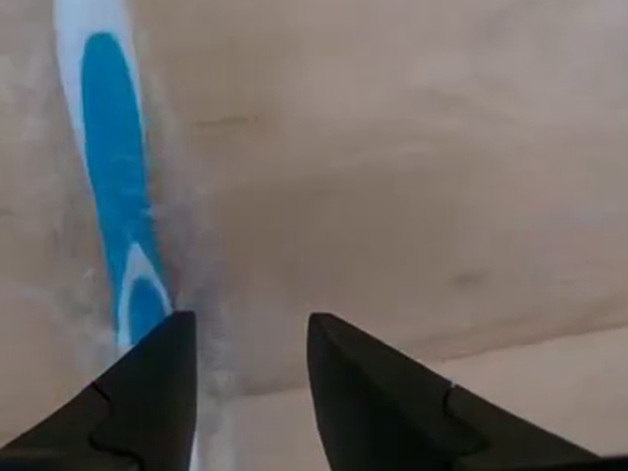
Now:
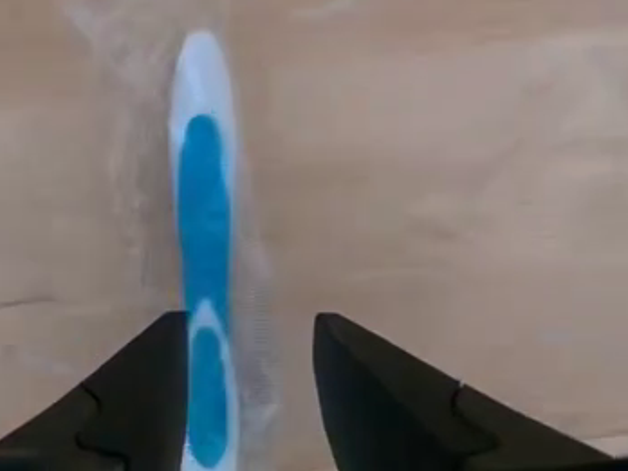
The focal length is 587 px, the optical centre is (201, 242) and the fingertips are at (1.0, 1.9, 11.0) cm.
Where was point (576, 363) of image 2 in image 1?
[609, 242]
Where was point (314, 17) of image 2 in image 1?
out of view
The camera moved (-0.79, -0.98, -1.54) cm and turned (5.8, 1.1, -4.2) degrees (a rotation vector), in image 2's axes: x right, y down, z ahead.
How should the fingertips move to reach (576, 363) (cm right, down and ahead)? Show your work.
Same point in image 1: (609, 242)
Lens distortion: small
Without the rotation = (609, 242) rotated by (-5.8, -1.1, 4.2) degrees = (592, 331)
Shift in y = 331 - 363 = -32 px
Pixels from centre = 331 - 242 = 89 px
Depth = (focal length * move down - pixels from centre * move ahead) / shift = (587 * (-0.98) - 89 * (-1.54)) / (-32) = (-575.26 - (-137.06)) / (-32) = -438.2 / (-32) = 13.7 cm
Right of the camera: about 8.9 cm
Down from the camera: about 2.9 cm
From the fingertips = (right, down, depth) - fingertips = (8.9, 2.9, 13.7) - (1.0, 1.9, 11.0) = (7.9, 1.0, 2.7) cm
If I closed now, would that point be between the fingertips? no
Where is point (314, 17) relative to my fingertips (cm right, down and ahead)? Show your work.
Same point in image 1: out of view, so can't triangulate
Estimated depth: about 11.9 cm
Right of the camera = (x - centre x) * depth / focal length = (314 - 201) * 11.9 / 587 = 2.3 cm
Down from the camera = (y - centre y) * depth / focal length = (17 - 242) * 11.9 / 587 = -4.6 cm
From the fingertips = (right, down, depth) - fingertips = (2.3, -4.6, 11.9) - (1.0, 1.9, 11.0) = (1.3, -6.5, 0.9) cm
If I closed now, would that point be between the fingertips? no
